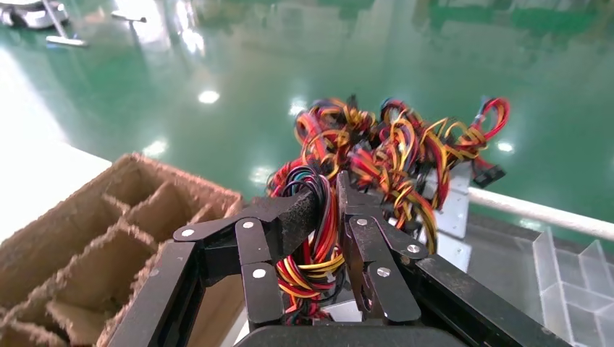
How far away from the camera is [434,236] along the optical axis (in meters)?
0.361

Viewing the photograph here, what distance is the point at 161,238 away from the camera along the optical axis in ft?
1.959

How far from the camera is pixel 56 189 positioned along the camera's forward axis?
2.871ft

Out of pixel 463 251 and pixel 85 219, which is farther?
pixel 85 219

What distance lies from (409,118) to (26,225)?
58.9cm

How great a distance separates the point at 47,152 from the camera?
979mm

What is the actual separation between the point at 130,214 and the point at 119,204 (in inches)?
1.12

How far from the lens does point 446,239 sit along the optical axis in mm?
399

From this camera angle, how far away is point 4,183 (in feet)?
2.930

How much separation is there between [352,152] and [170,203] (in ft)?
1.247

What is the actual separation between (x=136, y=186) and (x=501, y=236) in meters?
0.698

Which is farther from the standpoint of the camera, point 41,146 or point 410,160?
point 41,146

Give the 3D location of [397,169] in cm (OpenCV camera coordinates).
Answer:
(11.3, -1.0, 40.5)

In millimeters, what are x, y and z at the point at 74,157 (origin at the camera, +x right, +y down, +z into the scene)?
(-723, -59, 962)

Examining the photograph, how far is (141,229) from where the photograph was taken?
1.808 ft

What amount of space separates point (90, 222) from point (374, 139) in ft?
1.668

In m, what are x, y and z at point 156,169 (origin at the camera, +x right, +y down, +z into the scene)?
(-0.283, -0.014, 0.585)

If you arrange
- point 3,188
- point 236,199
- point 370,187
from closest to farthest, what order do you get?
1. point 370,187
2. point 236,199
3. point 3,188

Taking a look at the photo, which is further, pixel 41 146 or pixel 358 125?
pixel 41 146

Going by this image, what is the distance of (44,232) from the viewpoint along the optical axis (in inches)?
19.42

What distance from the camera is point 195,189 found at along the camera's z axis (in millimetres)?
565

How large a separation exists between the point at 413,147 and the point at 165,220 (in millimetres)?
461

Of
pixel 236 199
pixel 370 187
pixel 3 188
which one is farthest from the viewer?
pixel 3 188
